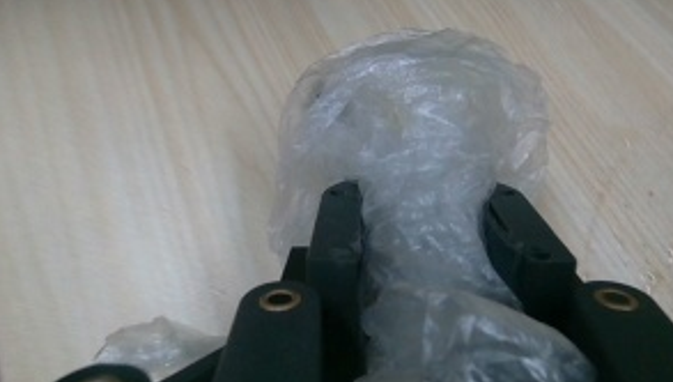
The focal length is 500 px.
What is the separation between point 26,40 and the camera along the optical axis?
0.154 m

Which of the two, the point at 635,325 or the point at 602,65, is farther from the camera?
the point at 602,65

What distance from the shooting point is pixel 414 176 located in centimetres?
9.1

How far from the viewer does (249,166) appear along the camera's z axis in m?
0.132

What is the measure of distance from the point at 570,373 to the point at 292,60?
0.375 ft

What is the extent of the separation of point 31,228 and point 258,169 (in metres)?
0.057

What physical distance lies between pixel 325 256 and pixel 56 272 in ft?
0.271

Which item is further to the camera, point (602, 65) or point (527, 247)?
point (602, 65)

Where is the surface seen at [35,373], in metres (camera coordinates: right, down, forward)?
(-0.066, 0.040, 0.114)

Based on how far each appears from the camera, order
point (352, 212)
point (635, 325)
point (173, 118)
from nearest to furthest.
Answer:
point (635, 325) → point (352, 212) → point (173, 118)

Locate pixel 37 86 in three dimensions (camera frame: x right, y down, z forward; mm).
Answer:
(-84, -30, 147)

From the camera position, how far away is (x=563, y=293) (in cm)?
7.3

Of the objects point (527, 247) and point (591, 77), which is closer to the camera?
point (527, 247)

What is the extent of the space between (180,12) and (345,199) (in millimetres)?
101

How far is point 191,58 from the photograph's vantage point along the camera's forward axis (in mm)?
149

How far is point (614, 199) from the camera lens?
0.126 metres

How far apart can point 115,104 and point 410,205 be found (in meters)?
0.096

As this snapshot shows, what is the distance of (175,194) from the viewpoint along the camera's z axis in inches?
5.14

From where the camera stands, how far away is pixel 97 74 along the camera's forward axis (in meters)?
0.148

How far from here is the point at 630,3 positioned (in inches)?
6.05

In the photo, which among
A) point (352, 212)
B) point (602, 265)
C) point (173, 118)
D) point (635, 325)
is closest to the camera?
point (635, 325)

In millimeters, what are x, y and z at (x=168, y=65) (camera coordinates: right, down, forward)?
(-48, -36, 148)

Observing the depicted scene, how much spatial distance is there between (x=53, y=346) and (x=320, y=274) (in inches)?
3.07
